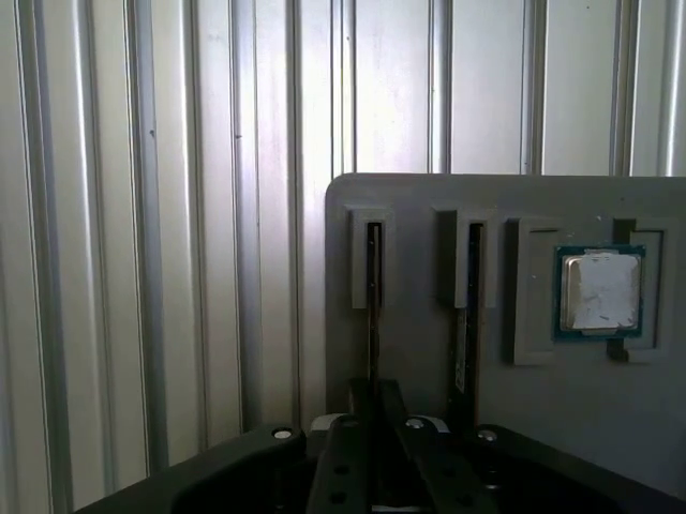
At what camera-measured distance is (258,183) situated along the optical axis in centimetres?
16.9

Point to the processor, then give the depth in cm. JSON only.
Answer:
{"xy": [598, 291], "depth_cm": 16.0}

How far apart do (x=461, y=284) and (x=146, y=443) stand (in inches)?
5.69

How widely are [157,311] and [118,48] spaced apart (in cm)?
10.4

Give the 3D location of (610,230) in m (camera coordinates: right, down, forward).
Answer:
(0.106, -0.013, 0.168)

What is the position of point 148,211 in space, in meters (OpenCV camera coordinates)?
(-0.078, -0.020, 0.169)

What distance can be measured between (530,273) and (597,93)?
83 mm

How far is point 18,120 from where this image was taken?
16.2 centimetres

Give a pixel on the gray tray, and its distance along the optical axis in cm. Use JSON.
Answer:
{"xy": [430, 192], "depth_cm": 16.4}

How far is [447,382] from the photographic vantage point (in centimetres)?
17.1

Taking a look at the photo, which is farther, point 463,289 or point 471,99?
point 471,99

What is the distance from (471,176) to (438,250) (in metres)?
0.032

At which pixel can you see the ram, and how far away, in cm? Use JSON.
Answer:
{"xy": [372, 311], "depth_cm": 16.1}

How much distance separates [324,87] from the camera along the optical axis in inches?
6.59

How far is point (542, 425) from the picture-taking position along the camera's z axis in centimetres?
17.7

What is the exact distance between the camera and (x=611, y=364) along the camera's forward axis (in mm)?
176

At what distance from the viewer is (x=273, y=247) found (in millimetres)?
172

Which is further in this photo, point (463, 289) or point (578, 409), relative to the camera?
point (578, 409)

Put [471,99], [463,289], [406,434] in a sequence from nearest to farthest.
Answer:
[406,434] → [463,289] → [471,99]

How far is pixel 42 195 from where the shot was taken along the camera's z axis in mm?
165
